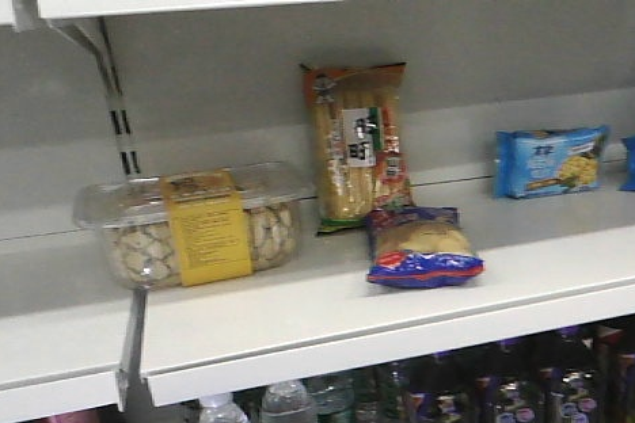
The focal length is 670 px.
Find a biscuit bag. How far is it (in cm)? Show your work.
Location: (362, 176)
Opposite edges: (353, 68), (362, 225)
Apparent size = sqrt((362 - 353)**2 + (225 - 68)**2) = 157 px
Real size ~ 19.2 cm
Distance = focal length * real size / apparent size = 670 * 19.2 / 157 = 81.9 cm
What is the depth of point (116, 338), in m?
0.61
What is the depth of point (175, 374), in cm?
55.7
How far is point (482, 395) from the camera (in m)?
0.74
